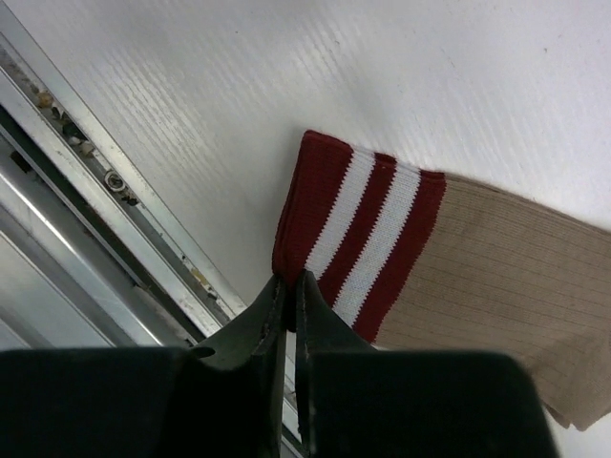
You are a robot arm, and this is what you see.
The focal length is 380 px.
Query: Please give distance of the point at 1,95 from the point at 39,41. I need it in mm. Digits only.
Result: 30
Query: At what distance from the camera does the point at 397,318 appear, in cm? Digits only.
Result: 16.6
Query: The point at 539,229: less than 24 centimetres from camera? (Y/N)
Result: Y
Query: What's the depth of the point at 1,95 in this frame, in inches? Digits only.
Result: 5.5
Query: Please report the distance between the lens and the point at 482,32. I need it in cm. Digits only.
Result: 13.5
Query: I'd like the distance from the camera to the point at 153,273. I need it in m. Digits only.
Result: 0.167
